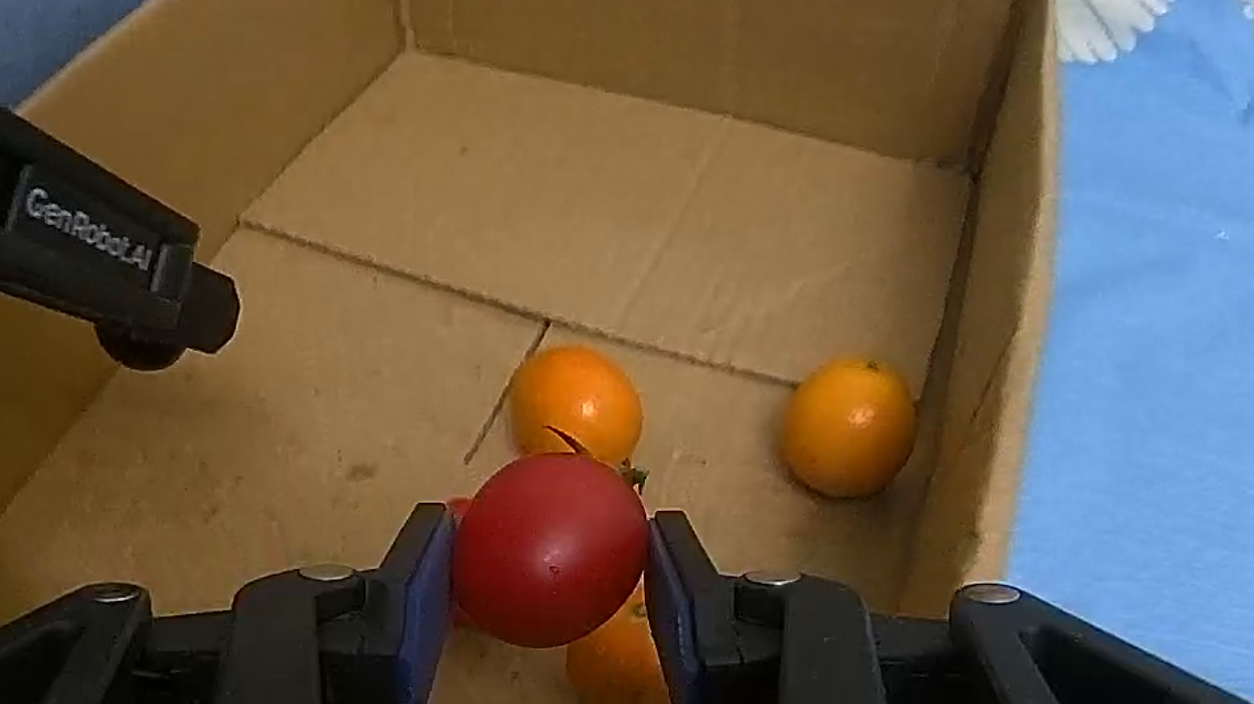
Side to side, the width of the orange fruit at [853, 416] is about 4 cm.
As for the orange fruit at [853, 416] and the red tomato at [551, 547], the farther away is the orange fruit.
